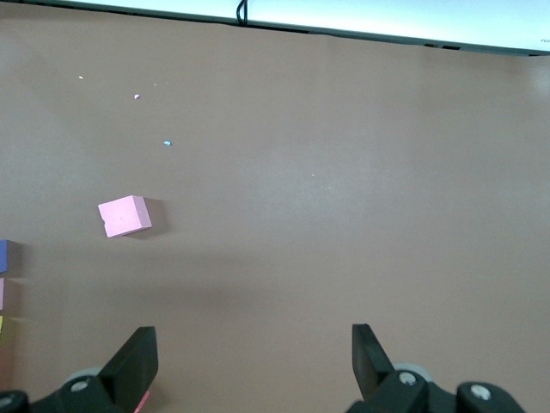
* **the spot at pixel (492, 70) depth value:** 67.2 centimeters
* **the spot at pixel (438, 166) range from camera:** 66.4 centimeters
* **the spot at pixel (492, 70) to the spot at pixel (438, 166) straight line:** 22.8 centimeters
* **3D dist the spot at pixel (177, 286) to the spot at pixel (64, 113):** 39.6 centimeters
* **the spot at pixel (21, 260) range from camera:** 62.5 centimeters
